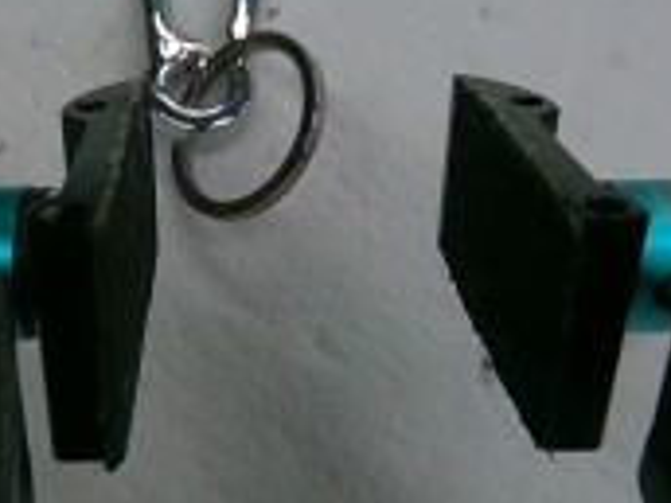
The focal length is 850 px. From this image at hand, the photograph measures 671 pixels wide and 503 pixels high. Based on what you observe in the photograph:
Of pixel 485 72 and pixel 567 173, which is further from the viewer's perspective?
pixel 485 72

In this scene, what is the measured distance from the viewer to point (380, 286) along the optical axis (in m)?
0.13

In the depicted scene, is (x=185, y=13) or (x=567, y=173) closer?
(x=567, y=173)

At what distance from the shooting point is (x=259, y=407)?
124mm

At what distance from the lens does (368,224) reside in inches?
5.39

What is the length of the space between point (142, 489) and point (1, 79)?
72 millimetres

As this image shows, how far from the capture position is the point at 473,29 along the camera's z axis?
0.502ft

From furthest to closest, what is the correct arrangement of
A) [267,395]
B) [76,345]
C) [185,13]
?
[185,13] → [267,395] → [76,345]

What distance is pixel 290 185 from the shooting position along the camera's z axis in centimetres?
13.6

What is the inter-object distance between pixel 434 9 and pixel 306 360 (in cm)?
6.9

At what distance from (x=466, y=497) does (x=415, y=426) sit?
0.01 m

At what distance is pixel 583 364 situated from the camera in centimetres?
8.5

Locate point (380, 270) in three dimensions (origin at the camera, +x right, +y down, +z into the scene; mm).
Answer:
(7, 3, 134)

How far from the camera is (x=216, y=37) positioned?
146mm

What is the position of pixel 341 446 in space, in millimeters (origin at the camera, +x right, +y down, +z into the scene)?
(0, 28, 124)

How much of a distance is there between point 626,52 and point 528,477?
0.253 feet

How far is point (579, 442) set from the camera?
89mm

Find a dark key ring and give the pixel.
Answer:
[224,79]
